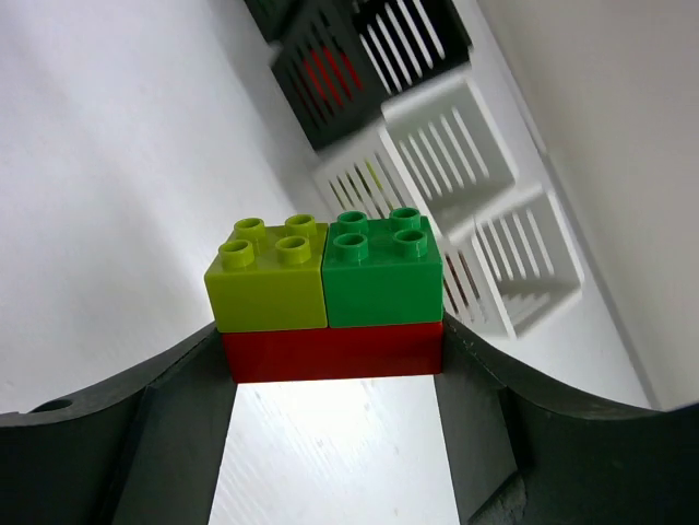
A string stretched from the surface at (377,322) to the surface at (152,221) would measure 21.2 cm.
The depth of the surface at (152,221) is 27.7 cm.
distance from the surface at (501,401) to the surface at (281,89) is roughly 30.4 cm
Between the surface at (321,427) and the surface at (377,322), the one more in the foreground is the surface at (377,322).
